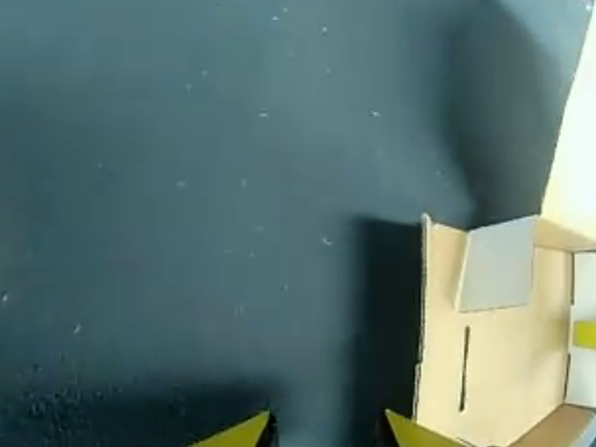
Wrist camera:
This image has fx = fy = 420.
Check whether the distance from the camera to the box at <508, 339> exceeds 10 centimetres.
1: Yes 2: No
1: Yes
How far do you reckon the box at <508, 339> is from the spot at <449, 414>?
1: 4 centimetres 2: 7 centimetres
2: 7 centimetres
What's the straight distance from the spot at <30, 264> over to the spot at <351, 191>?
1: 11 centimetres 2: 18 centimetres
1: 11 centimetres
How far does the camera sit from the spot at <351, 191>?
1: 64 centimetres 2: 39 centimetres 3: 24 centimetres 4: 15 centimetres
4: 15 centimetres
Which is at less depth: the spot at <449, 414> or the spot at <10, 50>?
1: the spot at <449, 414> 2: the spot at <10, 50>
2: the spot at <10, 50>
